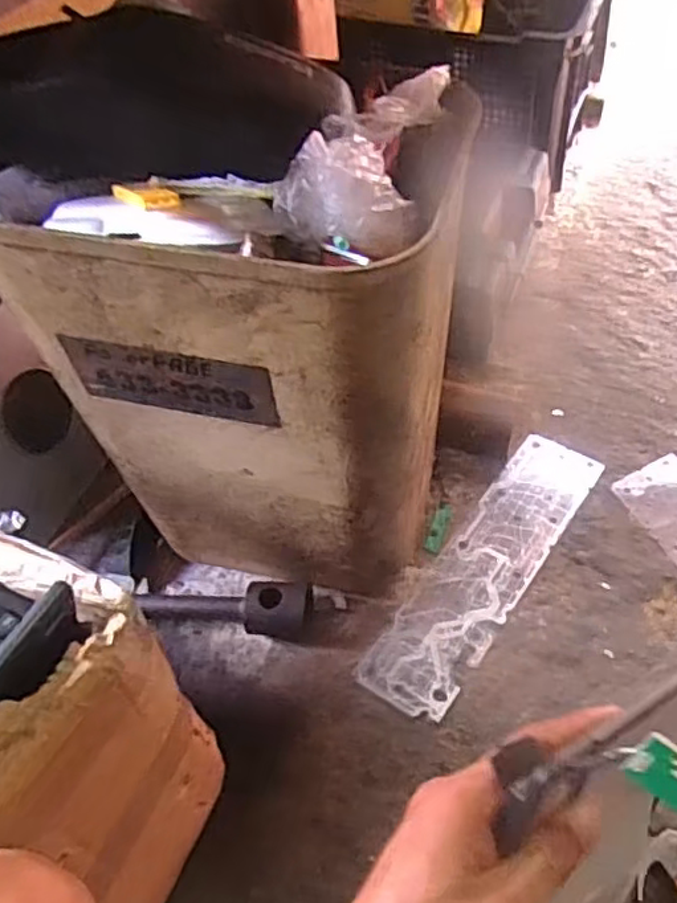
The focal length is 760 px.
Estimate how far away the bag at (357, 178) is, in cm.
57.5
